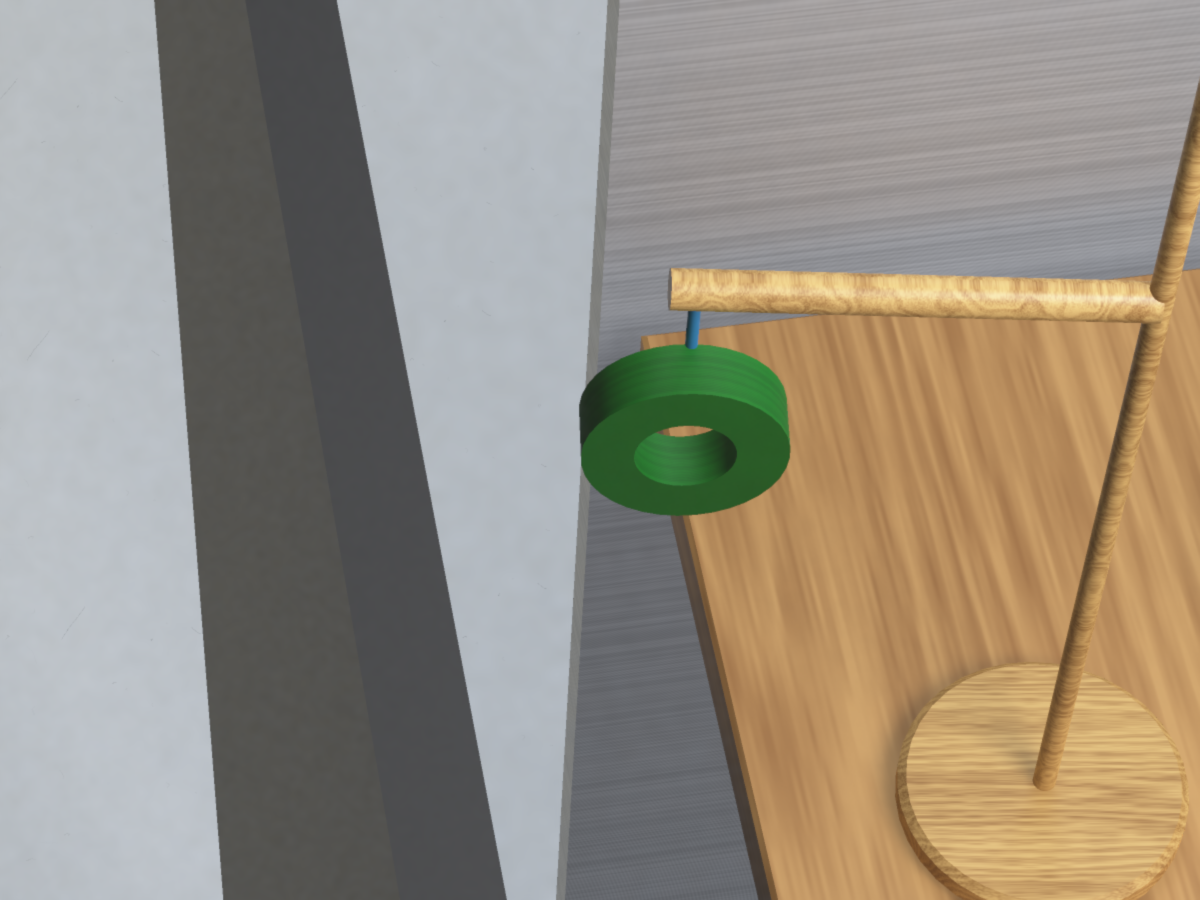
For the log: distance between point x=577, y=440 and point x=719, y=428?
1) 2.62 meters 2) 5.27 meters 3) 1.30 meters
3)
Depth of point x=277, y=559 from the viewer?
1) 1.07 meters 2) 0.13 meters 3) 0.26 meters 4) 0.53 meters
1)
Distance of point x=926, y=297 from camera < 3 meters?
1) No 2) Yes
2)
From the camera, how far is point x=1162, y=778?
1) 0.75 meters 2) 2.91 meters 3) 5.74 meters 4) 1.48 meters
4)
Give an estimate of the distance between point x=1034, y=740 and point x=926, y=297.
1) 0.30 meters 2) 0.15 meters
1)
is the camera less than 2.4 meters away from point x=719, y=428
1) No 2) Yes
2)
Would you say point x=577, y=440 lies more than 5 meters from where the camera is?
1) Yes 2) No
2)
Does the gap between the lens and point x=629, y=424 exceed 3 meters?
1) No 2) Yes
1)
